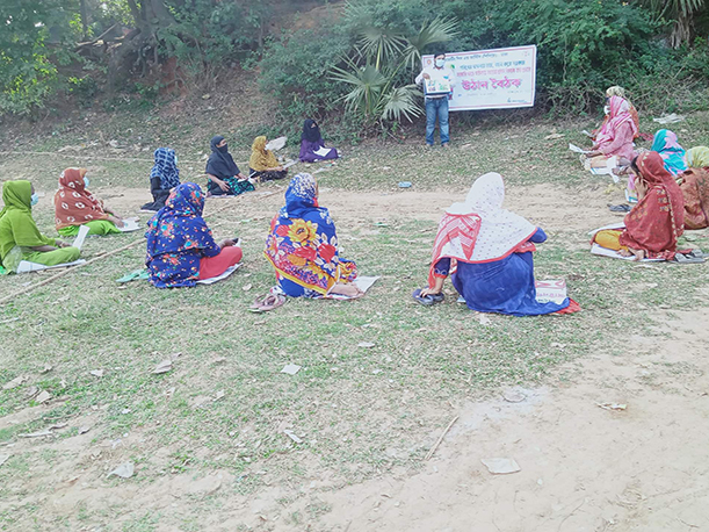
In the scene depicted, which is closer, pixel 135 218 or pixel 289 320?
pixel 289 320

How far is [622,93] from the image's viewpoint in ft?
31.1

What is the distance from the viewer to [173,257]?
587 centimetres

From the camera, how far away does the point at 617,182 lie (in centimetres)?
848

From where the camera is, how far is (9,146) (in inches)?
611

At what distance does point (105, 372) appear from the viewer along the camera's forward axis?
4.34m

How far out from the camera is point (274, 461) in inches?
127

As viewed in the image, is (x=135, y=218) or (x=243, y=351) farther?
(x=135, y=218)

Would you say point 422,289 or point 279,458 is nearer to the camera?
point 279,458

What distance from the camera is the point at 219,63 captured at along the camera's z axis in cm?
1612

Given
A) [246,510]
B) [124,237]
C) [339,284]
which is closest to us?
[246,510]

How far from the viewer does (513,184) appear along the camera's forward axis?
9.29m

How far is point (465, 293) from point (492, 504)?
7.38 feet

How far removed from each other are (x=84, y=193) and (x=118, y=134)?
8.00 m

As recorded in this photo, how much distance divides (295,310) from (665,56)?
10.1m

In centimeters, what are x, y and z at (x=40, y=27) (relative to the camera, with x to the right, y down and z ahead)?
(-792, -600, 1487)

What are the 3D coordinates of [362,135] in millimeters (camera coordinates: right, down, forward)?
(177, -2826, 12741)

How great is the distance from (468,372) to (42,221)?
811 cm

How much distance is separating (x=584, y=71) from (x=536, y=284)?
26.2ft

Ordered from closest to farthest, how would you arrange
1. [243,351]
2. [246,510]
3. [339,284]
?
1. [246,510]
2. [243,351]
3. [339,284]

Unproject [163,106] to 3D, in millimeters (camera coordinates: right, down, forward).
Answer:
(-5295, -4414, 16313)

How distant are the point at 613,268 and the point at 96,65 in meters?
16.1

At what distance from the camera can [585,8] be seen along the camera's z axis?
36.5 feet
